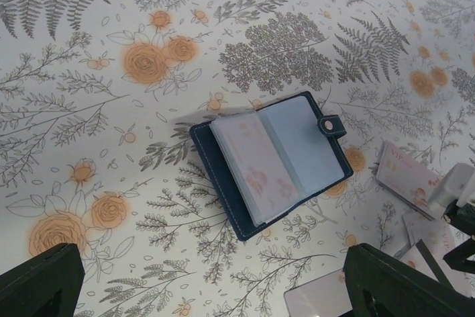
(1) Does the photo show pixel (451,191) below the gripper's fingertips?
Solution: no
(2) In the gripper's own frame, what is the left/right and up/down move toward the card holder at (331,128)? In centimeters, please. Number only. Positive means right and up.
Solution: 12, -3
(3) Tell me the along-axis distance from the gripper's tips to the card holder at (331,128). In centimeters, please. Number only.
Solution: 21
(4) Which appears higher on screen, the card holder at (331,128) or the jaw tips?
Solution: the card holder at (331,128)
